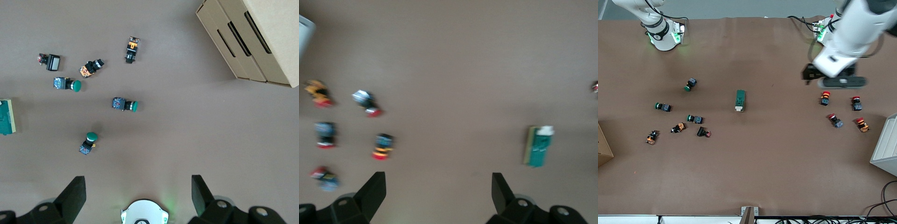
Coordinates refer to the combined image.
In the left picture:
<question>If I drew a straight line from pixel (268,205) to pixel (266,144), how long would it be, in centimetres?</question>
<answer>Looks like 25.9 cm.</answer>
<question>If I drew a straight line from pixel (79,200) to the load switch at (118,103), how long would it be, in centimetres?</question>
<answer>Looks like 46.2 cm.</answer>
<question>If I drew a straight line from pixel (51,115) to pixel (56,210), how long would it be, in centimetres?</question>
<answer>Looks like 60.9 cm.</answer>
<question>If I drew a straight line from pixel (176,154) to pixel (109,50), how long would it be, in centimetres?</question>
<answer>Looks like 42.6 cm.</answer>
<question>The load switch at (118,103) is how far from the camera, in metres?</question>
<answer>The depth is 0.586 m.</answer>
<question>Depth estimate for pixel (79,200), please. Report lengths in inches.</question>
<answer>Roughly 5.4 in from the viewpoint.</answer>
